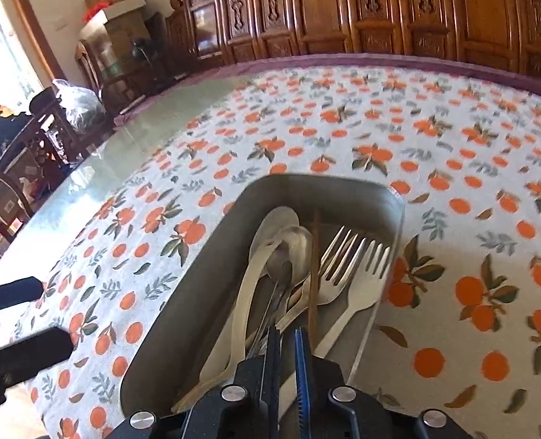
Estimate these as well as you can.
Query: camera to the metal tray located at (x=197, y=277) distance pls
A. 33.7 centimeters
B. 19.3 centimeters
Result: B
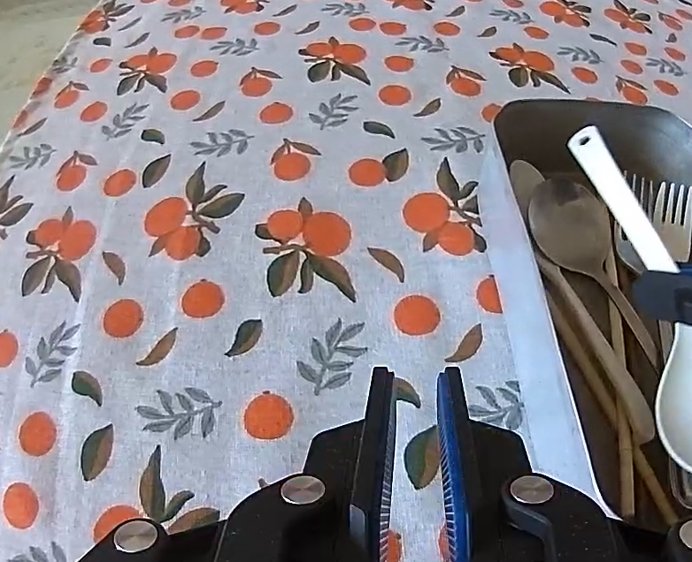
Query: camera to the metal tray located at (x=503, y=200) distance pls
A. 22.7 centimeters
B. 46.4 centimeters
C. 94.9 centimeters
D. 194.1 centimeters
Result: A
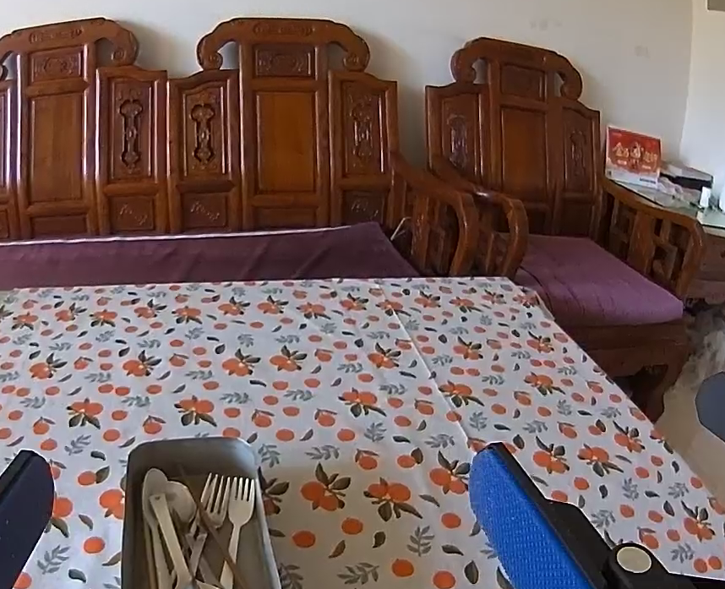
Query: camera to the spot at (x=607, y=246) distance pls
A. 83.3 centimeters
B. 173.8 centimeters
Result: B
